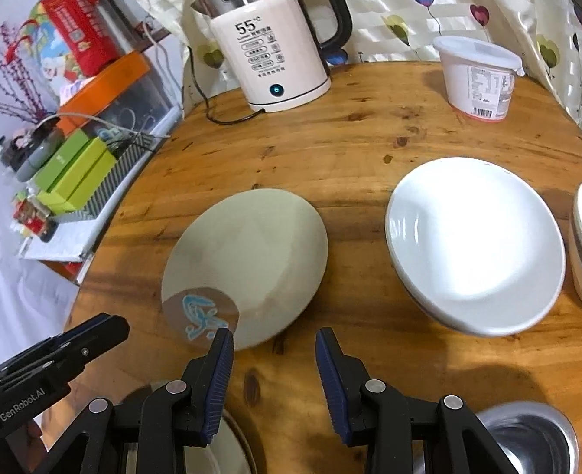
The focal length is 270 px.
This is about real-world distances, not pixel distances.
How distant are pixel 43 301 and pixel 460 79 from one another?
4.523ft

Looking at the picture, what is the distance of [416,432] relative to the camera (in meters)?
0.06

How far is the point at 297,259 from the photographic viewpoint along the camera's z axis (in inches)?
7.72

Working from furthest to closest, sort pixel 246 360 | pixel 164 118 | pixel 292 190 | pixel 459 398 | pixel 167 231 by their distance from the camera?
pixel 164 118
pixel 167 231
pixel 292 190
pixel 246 360
pixel 459 398

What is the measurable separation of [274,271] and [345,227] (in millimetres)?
69

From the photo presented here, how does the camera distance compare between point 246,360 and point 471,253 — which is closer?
point 471,253

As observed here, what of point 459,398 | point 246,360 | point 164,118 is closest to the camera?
point 459,398

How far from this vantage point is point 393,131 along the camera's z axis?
0.27m

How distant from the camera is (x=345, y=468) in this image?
0.370 ft

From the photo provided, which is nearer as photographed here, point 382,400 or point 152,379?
point 382,400

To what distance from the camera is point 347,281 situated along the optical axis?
0.618 feet

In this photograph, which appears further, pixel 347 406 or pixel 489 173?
pixel 489 173

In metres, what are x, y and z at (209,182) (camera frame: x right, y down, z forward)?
(-0.101, -0.070, 0.319)

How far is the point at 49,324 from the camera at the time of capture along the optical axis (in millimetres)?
727

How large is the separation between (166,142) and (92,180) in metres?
0.17

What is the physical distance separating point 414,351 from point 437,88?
368 mm

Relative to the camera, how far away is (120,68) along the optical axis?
43.2 cm

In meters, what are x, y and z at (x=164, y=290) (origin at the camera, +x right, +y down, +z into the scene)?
(-0.111, 0.045, 0.213)

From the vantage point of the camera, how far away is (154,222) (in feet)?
1.04

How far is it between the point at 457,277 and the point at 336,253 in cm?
9.8

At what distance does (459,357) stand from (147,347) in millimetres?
256

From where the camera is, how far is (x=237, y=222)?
24.1 cm

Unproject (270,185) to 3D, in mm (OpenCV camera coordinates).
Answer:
(-21, -54, 277)
